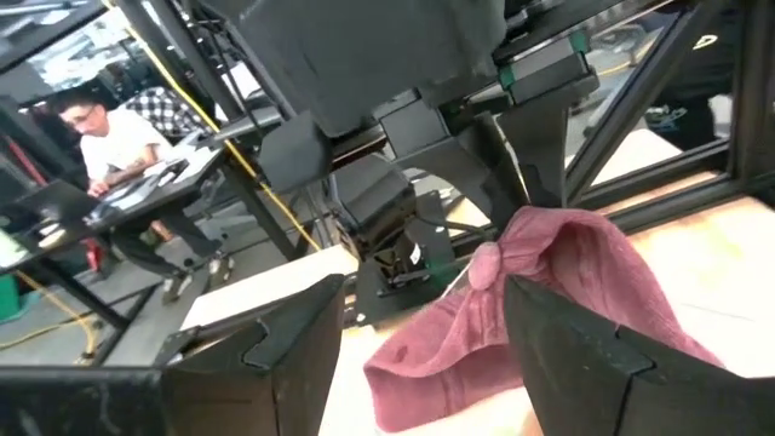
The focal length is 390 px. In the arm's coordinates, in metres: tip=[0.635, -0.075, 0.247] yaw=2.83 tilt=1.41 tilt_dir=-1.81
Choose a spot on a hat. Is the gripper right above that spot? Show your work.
Hat: pixel (526, 248)
Going straight down, the gripper lands: below the picture
Gap right in the picture ~ 0.032 m
Gap up in the picture ~ 0.037 m
Picture right, in the arm's axes = (cos(yaw), sin(yaw)) = (cos(2.83), sin(2.83)) = (-0.952, 0.307)
Picture up, in the arm's axes = (-sin(yaw), cos(yaw)) = (-0.307, -0.952)
Move = gap right * picture right + gap up * picture up = 0.032 * (-0.952, 0.307) + 0.037 * (-0.307, -0.952) = (-0.042, -0.025) m
Goal = tip + move = (0.635, -0.075) + (-0.042, -0.025) = (0.593, -0.100) m
Distance to move = sqrt((-0.042)**2 + (-0.025)**2) = 0.049 m
Lined up (within 0.02 m)? 0.049 >= 0.02, so no
